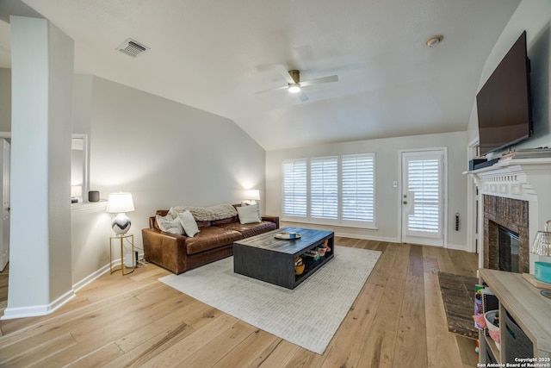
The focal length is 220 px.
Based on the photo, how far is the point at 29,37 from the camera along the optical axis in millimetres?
2160

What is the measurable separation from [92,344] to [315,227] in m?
4.81

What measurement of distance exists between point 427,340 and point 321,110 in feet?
12.7

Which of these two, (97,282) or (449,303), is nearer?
(449,303)

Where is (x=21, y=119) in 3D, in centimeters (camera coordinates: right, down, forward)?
(-244, -62, 216)

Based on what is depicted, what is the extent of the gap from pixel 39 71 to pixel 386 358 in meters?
3.94

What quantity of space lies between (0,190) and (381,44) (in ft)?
17.2

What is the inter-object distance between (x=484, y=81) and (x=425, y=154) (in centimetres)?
180

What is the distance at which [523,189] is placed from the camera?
161cm

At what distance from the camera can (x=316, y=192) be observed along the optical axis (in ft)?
19.1

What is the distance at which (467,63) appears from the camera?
2879 mm

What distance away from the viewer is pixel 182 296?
252 cm

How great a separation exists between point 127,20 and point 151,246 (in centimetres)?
288

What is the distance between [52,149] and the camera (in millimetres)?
2252

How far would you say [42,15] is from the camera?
210cm

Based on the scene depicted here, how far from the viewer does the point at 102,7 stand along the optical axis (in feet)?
6.38

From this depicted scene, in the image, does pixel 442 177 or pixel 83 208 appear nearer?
pixel 83 208

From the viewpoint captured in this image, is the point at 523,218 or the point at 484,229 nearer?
the point at 523,218

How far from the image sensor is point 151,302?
2406 millimetres

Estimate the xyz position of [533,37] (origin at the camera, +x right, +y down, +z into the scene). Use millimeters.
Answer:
(2065, -1172, 1799)

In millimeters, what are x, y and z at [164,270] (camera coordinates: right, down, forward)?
(-1618, 1259, 3285)

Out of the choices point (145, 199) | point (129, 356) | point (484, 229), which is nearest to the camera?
point (129, 356)

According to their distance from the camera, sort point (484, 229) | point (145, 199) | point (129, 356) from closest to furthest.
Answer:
point (129, 356), point (484, 229), point (145, 199)
